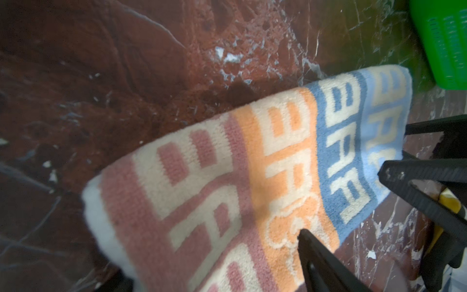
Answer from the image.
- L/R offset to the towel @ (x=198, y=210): left 1.6cm
